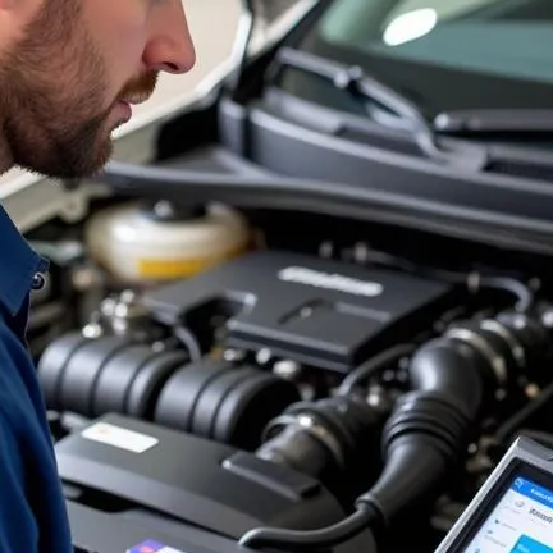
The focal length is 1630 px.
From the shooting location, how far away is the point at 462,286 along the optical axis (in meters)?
2.48

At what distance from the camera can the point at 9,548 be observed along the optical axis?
3.60 ft

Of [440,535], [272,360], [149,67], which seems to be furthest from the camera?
[272,360]

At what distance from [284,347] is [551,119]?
53 cm

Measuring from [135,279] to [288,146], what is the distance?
35 cm

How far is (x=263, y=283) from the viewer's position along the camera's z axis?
2.47 meters

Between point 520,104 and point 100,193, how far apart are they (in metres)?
0.76

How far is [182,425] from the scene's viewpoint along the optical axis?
2.17 metres

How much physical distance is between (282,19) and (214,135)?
0.25m

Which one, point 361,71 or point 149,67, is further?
point 361,71

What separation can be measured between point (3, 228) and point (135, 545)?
0.69 m

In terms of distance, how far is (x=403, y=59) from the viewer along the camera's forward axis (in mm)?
2693

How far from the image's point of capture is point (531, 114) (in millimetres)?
2440

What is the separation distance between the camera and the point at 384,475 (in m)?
1.94

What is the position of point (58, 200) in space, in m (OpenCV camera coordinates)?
(-0.36, -0.13, 2.74)

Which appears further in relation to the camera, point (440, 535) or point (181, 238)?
point (181, 238)

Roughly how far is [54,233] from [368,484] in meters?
0.89

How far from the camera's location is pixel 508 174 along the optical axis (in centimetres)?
236

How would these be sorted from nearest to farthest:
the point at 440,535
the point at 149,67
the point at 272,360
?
the point at 149,67, the point at 440,535, the point at 272,360

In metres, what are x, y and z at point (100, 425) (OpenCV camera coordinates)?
(-0.22, 0.19, 2.12)

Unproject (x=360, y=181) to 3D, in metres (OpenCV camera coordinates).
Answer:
(0.13, -0.15, 2.47)

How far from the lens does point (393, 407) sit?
2.14 m

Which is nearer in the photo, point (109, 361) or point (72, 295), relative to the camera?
point (109, 361)
